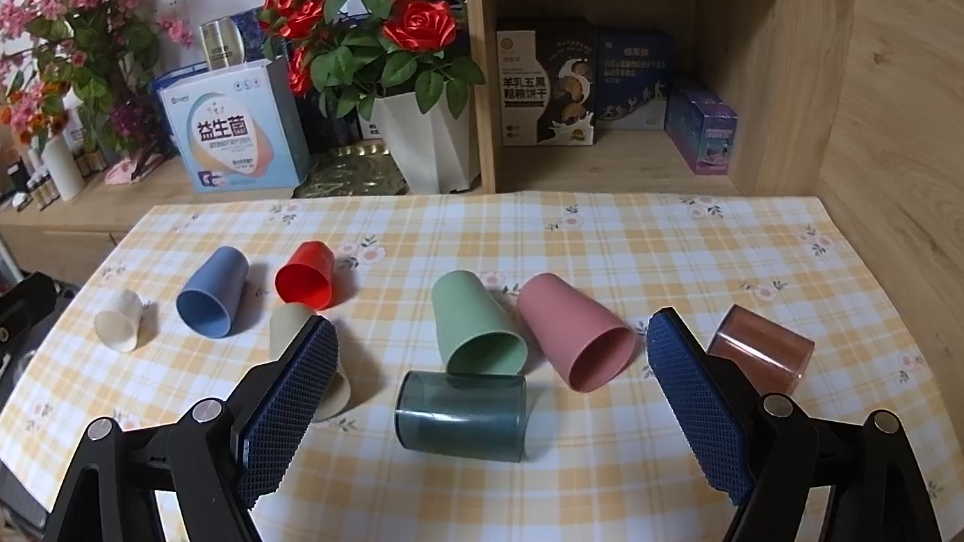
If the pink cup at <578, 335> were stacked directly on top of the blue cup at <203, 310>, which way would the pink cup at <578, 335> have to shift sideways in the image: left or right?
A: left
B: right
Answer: A
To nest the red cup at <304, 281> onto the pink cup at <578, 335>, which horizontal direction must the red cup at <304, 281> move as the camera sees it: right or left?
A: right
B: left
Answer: A
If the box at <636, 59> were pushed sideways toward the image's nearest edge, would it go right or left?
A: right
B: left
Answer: A
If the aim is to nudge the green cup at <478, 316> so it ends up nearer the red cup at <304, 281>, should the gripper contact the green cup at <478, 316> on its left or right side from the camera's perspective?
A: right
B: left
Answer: A
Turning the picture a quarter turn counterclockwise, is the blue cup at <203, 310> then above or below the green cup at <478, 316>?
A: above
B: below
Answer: B
